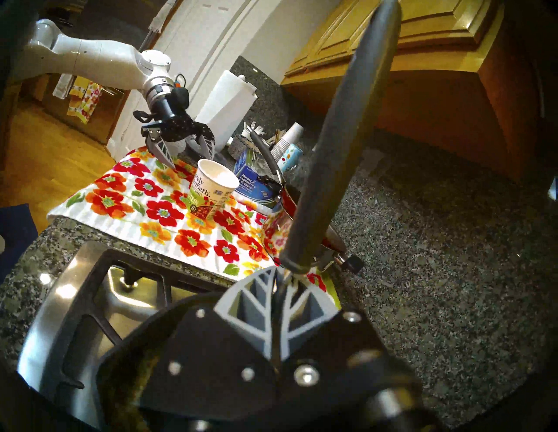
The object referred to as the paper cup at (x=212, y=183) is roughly 4.7 inches long.
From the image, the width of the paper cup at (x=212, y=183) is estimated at 3.0 inches.
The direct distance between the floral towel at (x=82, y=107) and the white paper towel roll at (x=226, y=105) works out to 79.0 inches.
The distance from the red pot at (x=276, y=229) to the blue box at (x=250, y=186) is 8.0 inches.
